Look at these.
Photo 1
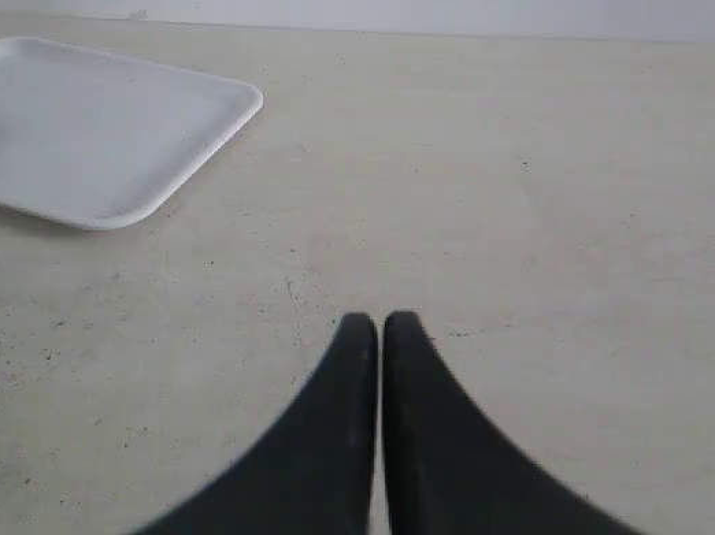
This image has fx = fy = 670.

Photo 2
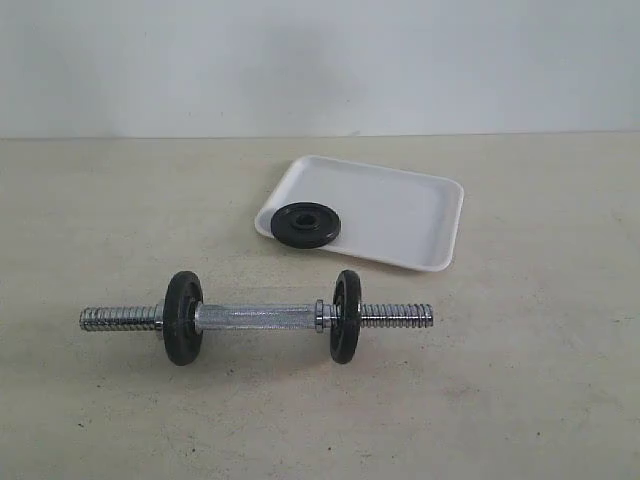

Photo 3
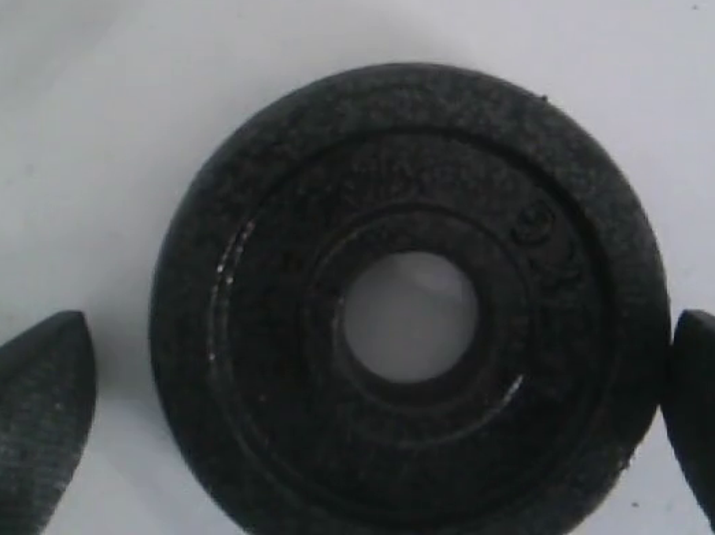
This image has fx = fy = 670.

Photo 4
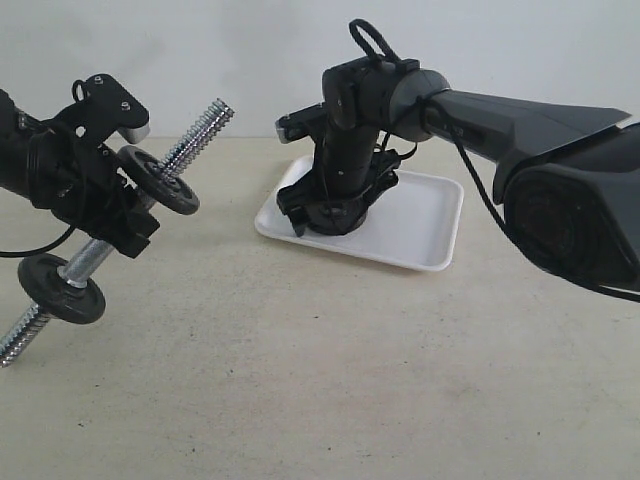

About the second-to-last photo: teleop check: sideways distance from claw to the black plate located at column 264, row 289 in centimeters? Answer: 2.0cm left, approximately.
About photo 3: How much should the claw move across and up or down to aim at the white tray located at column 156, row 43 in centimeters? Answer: 4.4cm left and 5.0cm up in the gripper's own frame.
